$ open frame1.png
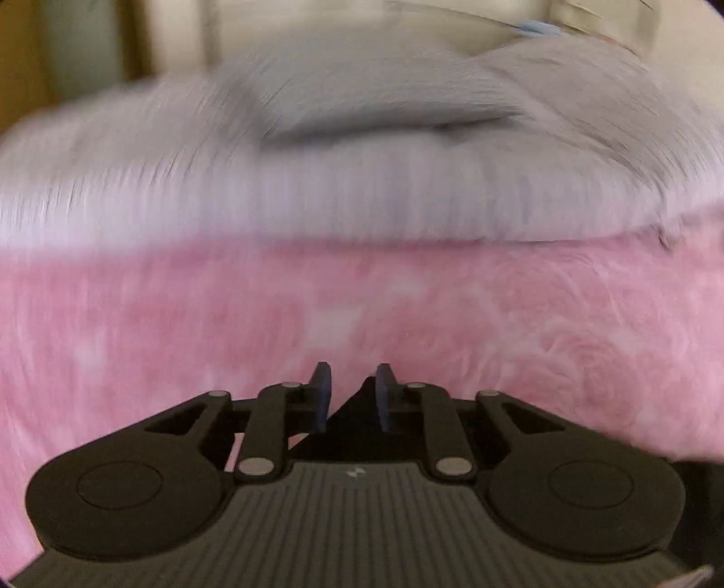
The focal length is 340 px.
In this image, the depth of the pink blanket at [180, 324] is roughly 12.5 inches.
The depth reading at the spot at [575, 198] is 14.5 inches.
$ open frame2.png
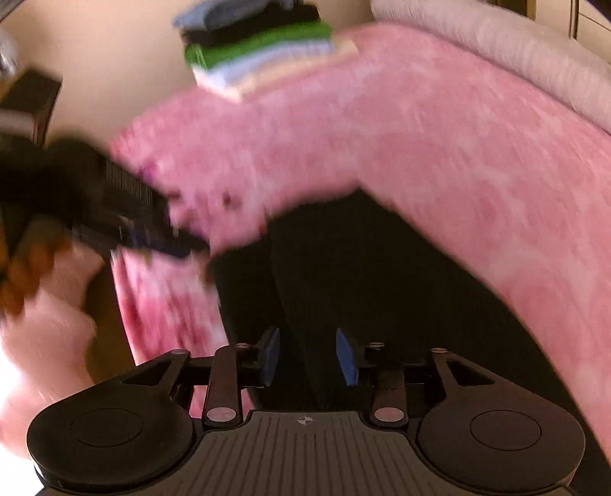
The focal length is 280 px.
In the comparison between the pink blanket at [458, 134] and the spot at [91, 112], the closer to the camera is the pink blanket at [458, 134].
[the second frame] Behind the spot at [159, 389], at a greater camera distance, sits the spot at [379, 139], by 9.6 inches.
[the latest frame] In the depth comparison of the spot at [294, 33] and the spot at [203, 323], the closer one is the spot at [203, 323].
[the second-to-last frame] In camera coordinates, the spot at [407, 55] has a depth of 17.1 inches.
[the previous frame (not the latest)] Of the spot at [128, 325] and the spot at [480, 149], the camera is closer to the spot at [128, 325].
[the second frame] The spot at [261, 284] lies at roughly 8.8 inches from the camera.
